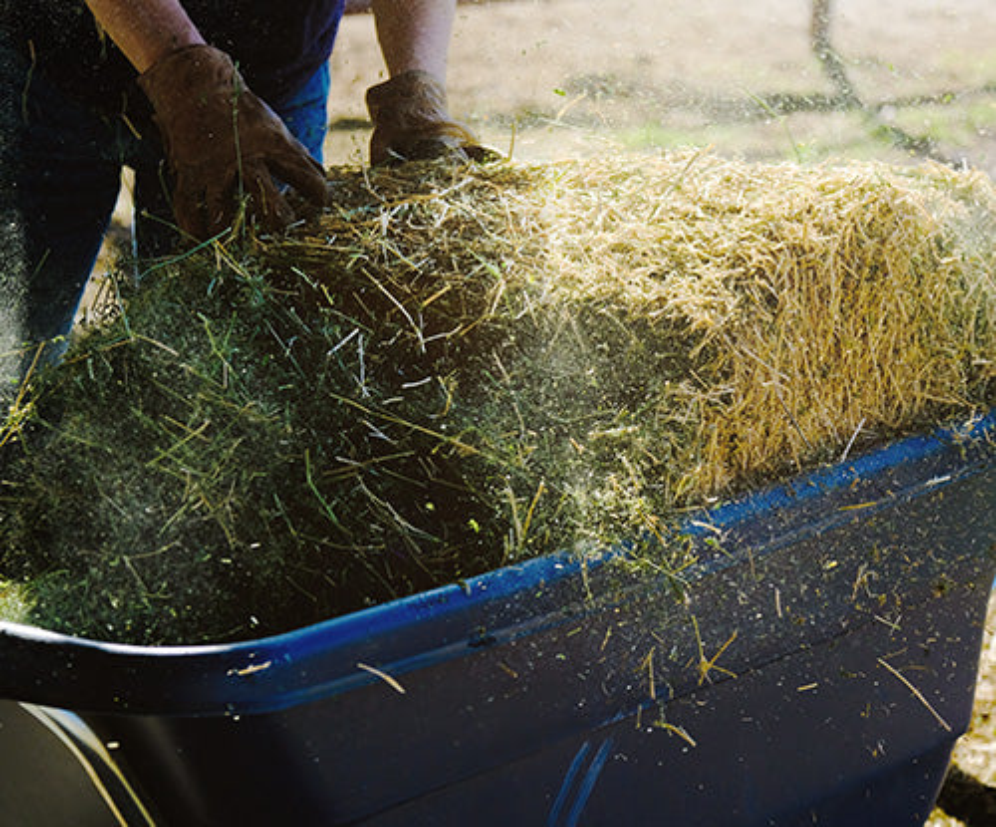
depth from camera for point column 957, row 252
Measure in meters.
Approx. 1.45 metres.
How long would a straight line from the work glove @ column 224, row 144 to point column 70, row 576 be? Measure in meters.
Approx. 0.45 metres.
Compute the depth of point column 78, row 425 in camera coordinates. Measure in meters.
Approx. 1.29 metres.
